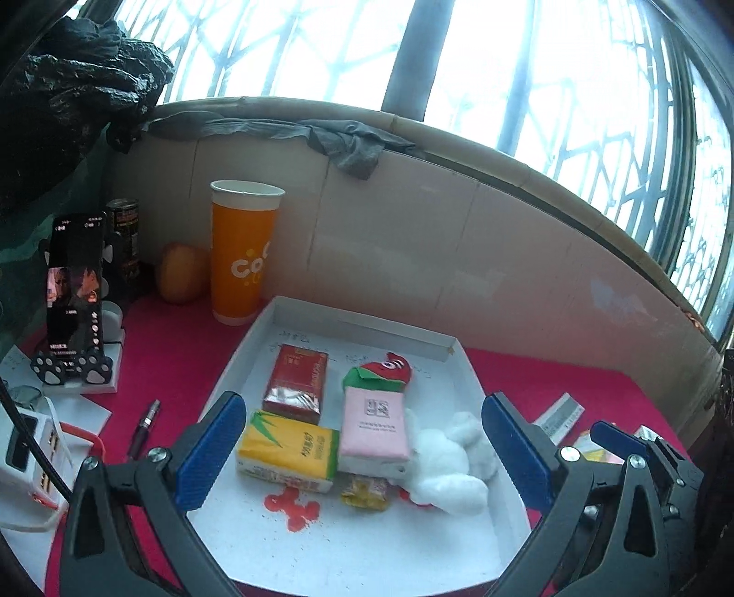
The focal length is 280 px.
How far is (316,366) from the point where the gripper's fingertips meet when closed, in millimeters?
155

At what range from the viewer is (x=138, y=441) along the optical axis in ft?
0.509

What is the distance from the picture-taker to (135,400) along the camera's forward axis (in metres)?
0.191

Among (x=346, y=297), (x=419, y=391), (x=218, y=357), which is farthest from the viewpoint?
(x=346, y=297)

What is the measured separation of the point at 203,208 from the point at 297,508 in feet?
1.242

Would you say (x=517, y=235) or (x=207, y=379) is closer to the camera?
(x=207, y=379)

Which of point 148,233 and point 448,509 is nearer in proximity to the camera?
point 448,509

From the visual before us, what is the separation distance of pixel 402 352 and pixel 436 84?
1.740ft

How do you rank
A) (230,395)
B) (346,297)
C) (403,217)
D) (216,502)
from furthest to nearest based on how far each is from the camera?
1. (346,297)
2. (403,217)
3. (216,502)
4. (230,395)

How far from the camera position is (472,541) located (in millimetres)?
163

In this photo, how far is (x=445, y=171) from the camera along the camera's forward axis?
0.323 meters

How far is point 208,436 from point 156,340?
264mm

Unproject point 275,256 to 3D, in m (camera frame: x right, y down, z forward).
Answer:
(-0.121, -0.076, 0.374)

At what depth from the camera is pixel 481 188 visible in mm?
333

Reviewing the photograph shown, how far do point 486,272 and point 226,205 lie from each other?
352 mm

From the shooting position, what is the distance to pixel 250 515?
0.152 m

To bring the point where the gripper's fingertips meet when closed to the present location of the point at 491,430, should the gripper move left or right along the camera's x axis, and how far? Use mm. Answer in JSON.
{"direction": "right", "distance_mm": 52}

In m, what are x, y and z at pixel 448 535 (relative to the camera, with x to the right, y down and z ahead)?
(0.069, 0.180, 0.168)

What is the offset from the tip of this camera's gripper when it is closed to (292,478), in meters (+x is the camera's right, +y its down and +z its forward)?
(-0.050, 0.085, 0.043)

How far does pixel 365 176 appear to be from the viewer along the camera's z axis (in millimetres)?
316

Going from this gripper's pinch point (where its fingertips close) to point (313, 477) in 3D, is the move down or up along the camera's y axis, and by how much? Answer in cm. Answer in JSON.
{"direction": "down", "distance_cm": 8.1}

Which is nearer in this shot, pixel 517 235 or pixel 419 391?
pixel 419 391

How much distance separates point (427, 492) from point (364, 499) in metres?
0.046

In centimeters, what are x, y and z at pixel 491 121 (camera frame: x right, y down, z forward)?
(26.1, -38.7, 43.9)

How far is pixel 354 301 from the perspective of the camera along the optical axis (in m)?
0.407

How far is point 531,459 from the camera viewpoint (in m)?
0.067
